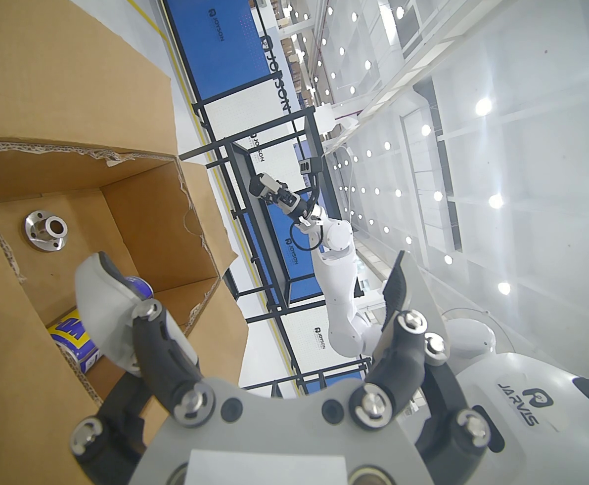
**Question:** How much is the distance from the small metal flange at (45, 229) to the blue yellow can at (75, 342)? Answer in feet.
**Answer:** 0.5

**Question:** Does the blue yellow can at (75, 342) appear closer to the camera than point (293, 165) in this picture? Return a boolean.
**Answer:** True

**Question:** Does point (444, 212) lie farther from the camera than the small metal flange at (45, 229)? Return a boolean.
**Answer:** True

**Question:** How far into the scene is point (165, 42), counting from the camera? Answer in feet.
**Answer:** 8.3

